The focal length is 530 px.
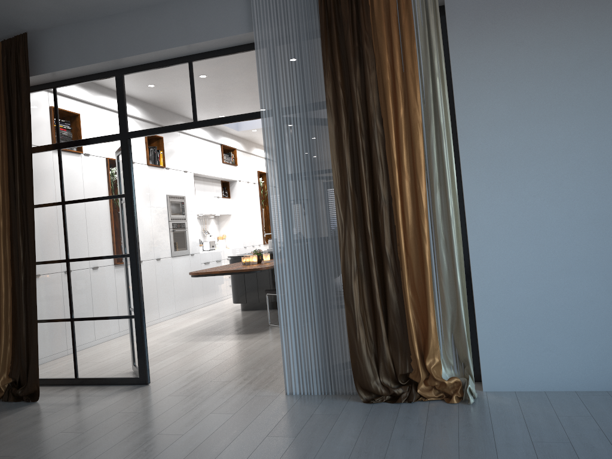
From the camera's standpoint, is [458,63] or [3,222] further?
[3,222]

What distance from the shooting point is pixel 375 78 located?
3.66m

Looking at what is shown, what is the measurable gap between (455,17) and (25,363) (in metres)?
4.24

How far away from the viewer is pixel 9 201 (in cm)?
453

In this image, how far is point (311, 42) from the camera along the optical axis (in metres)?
3.84

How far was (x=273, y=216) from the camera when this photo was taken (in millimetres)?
3907

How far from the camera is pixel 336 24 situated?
12.2 ft

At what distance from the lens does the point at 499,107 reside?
351 centimetres

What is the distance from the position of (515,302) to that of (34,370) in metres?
3.69

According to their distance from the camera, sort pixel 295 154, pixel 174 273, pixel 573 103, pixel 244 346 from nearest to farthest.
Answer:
pixel 573 103 → pixel 295 154 → pixel 244 346 → pixel 174 273

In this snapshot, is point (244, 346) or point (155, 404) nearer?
point (155, 404)

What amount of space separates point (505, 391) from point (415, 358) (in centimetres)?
63

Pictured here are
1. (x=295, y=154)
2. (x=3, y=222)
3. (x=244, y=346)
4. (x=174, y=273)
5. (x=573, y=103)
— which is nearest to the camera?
(x=573, y=103)

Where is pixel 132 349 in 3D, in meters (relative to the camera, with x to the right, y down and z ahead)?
(-1.48, 1.14, 4.52)

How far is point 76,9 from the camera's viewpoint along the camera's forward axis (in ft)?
13.7

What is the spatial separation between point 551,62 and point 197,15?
2.59m

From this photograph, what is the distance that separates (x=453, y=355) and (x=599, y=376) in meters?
0.89

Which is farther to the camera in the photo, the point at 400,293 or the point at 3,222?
the point at 3,222

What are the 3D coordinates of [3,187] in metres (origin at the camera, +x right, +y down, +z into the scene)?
(-2.58, -0.24, 4.52)

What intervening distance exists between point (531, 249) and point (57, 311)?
156 inches

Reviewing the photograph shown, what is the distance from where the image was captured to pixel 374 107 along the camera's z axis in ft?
11.9

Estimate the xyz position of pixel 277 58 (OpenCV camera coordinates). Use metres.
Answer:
(-0.21, -1.16, 3.91)

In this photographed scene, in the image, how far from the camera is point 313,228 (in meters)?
3.83
